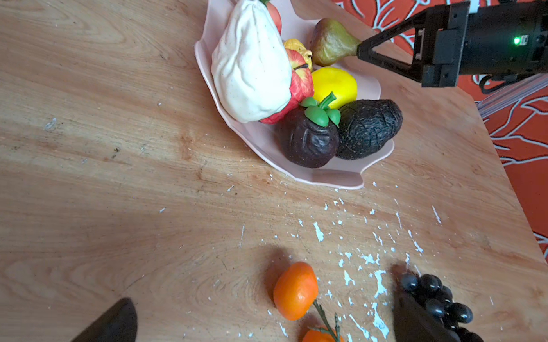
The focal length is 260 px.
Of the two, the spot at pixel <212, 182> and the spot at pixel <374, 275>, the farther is the spot at pixel <374, 275>.
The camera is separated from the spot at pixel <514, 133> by 75.5cm.
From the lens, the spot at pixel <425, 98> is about 59.3cm away.
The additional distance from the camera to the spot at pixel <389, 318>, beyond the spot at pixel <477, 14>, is 5.7cm.
